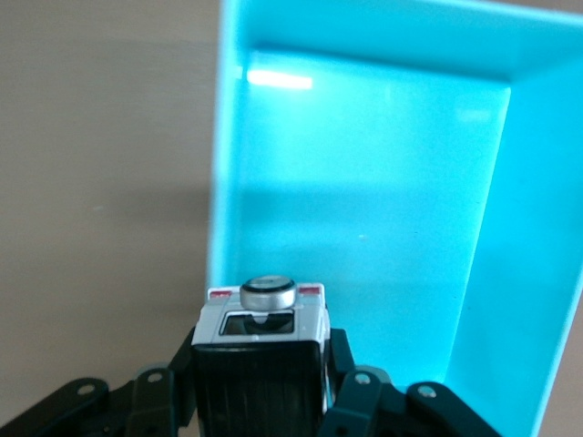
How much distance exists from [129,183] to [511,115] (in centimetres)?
32.2

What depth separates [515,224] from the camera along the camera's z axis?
0.281 meters

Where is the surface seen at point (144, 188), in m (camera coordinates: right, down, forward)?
(-0.120, -0.026, 0.283)

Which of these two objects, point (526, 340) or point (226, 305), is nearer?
point (226, 305)

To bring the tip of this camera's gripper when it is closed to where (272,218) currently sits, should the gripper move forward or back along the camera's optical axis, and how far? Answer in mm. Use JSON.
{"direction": "forward", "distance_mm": 136}

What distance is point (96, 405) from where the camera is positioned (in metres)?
0.102

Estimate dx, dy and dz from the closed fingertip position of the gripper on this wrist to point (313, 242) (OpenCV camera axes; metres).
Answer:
(0.028, -0.040, 0.144)

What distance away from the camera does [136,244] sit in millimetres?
293

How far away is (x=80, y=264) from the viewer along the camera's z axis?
29.2 centimetres

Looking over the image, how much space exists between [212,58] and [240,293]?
20.4 cm

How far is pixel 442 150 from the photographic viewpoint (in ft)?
0.991

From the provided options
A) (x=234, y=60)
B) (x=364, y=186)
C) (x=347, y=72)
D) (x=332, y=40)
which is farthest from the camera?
(x=364, y=186)

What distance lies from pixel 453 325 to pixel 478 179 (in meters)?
0.142

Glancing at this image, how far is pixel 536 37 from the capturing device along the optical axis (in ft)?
0.691

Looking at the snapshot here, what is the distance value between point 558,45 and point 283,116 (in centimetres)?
18.6

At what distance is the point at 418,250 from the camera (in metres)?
0.320

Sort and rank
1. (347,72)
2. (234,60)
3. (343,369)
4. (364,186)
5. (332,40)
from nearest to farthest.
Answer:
(343,369), (234,60), (332,40), (347,72), (364,186)

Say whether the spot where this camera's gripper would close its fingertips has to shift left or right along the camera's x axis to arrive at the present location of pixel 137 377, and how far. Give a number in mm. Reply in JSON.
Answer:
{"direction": "left", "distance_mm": 41}

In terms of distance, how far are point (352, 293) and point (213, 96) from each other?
207mm

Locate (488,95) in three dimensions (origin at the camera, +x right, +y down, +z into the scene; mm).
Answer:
(165, -105, 295)

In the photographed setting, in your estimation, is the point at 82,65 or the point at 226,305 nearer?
the point at 226,305

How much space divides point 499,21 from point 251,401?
0.755 ft

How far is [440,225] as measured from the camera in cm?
31.7

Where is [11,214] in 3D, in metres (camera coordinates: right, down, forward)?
(-0.224, -0.004, 0.277)

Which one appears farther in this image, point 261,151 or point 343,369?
point 261,151

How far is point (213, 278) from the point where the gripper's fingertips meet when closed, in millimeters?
59

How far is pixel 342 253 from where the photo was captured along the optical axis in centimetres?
31.3
